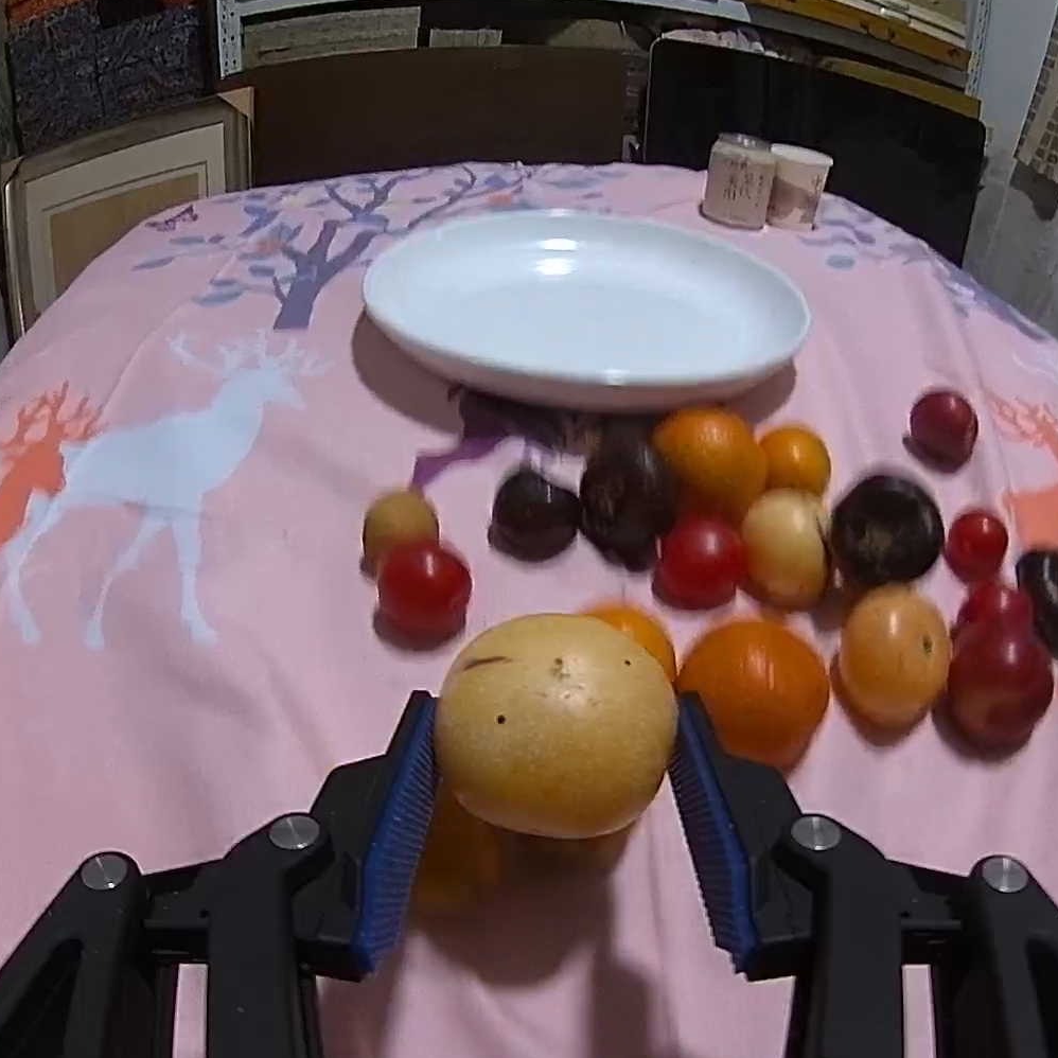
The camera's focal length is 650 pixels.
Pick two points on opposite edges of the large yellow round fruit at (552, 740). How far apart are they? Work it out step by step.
Physical size ≈ 3.9 cm
Edges: (537, 836), (574, 614)
Size in pixels = √((574 − 537)² + (836 − 614)²) = 225 px
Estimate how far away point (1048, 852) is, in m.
0.148
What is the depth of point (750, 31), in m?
1.164
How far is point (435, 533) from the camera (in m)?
0.226
